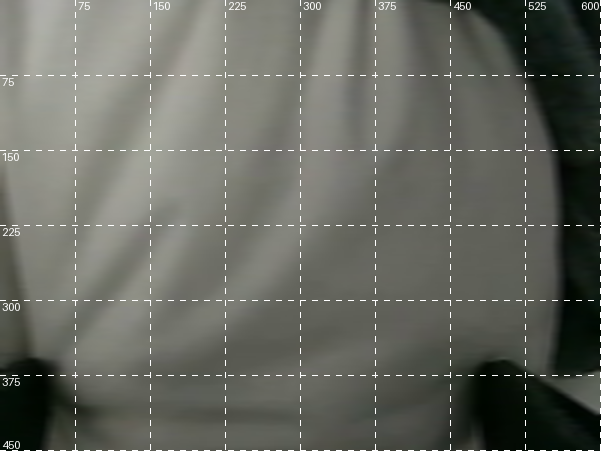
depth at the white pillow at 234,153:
12.8 cm.
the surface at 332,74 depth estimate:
12.9 cm.
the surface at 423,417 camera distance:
14.2 cm.
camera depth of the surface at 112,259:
13.5 cm.
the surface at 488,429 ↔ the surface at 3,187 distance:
9.6 cm.
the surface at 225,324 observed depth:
13.4 cm.
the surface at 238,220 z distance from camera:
13.0 cm.
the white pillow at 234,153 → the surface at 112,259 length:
2.8 cm.
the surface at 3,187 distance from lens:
13.9 cm.
